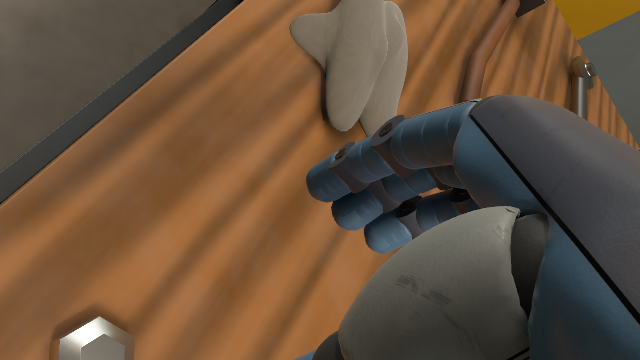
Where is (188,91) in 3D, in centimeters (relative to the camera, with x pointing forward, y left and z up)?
(35.5, 8.8, 5.9)

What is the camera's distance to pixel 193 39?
1136 millimetres

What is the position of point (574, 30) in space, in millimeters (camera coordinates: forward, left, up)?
(2209, -1060, 622)

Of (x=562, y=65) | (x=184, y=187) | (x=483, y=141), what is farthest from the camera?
(x=562, y=65)

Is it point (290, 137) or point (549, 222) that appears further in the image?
point (290, 137)

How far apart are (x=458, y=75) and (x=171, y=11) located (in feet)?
3.230

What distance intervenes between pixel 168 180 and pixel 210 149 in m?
0.041

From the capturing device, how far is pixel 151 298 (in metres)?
0.292

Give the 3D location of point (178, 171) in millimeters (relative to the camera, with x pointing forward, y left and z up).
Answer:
(330, 88, 5)

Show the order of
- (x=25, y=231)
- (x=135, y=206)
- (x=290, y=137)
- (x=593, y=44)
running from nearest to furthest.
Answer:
(x=25, y=231) < (x=135, y=206) < (x=290, y=137) < (x=593, y=44)

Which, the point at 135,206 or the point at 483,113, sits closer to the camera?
the point at 483,113

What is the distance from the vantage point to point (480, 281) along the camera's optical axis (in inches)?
2.99

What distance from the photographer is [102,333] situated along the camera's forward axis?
0.823 feet

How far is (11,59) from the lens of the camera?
1069mm

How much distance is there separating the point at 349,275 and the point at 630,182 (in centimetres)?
34.6

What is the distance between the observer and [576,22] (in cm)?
218.6

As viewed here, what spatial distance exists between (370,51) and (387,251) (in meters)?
0.337

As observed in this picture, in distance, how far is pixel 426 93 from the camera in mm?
588

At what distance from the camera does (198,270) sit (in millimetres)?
318

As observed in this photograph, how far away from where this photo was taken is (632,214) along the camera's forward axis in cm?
6.6

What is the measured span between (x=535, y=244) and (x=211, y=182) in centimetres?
28.7

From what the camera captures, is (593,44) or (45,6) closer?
(45,6)

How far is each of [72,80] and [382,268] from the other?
121.1cm
